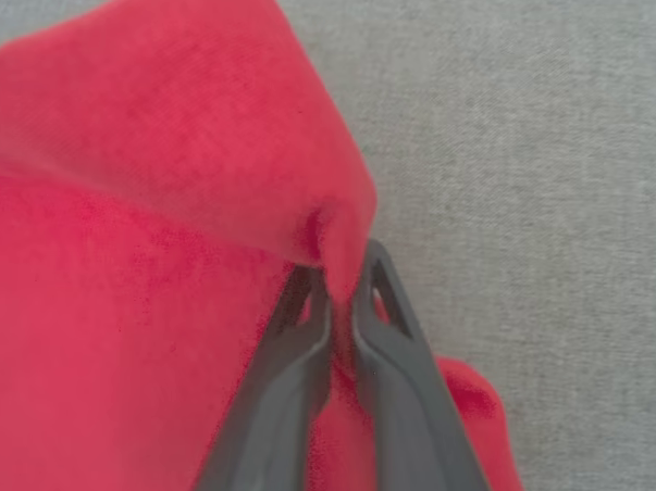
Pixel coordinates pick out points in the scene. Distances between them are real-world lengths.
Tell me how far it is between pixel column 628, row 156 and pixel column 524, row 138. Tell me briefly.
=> Roughly 35 millimeters.
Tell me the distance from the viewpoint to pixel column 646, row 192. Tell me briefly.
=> It's about 170 millimeters away.
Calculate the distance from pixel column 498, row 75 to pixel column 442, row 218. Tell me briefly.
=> Just about 58 millimeters.
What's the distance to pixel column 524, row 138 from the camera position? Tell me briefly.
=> 178 millimeters or so.
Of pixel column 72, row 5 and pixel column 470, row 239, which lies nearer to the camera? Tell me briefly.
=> It's pixel column 470, row 239.
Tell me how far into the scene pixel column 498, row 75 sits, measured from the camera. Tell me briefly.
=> That's 185 millimeters.
